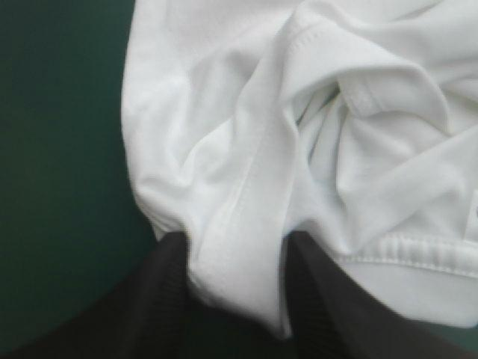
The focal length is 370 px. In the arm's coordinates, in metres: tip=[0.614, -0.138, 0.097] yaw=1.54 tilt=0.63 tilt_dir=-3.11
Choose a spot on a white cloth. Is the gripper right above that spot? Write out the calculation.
White cloth: at (279, 116)
Where the gripper would land: (240, 258)
Offset right in the image ≈ 0.014 m
Offset up in the image ≈ 0.041 m
Image right, in the arm's axes = (cos(yaw), sin(yaw)) = (cos(1.54), sin(1.54)) = (0.031, 1.000)
Image up, in the arm's axes = (-sin(yaw), cos(yaw)) = (-1.000, 0.031)
Move = offset right × image right + offset up × image up = 0.014 × (0.031, 1.000) + 0.041 × (-1.000, 0.031) = (-0.041, 0.015) m
Target = tip + move = (0.614, -0.138) + (-0.041, 0.015) = (0.573, -0.123) m
Distance to move = √((-0.041)² + 0.015²) = 0.044 m
Lined up (within 0.02 m)? 0.044 ≥ 0.02, so no
